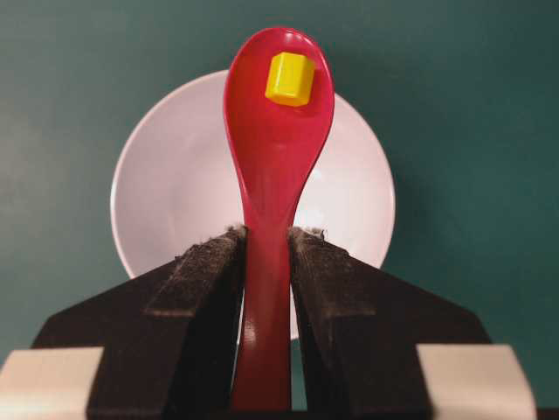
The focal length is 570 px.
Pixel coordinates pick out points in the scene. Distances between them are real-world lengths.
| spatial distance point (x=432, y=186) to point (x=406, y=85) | 7.5 centimeters. |
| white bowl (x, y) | (x=175, y=193) |
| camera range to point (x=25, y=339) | 36.1 centimeters. |
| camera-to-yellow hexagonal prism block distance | 17.5 centimeters. |
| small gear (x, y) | Small gear not visible. |
